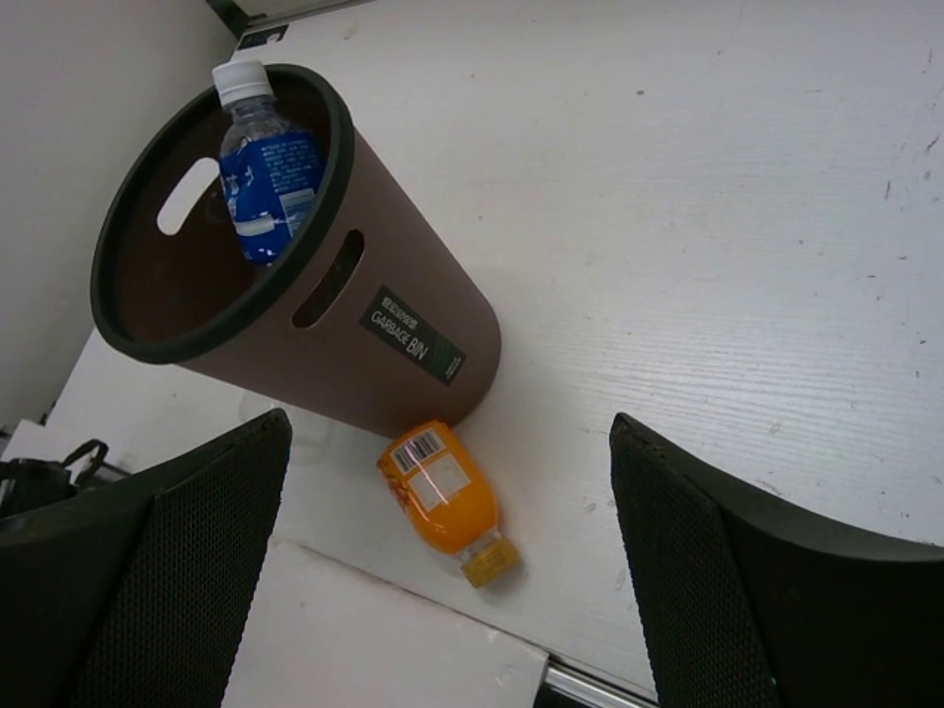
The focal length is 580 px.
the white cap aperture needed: 1.2 in
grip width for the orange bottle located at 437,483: 2.3 in
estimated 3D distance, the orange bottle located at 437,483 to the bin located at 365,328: 5.0 in
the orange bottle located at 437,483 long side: 4.6 in
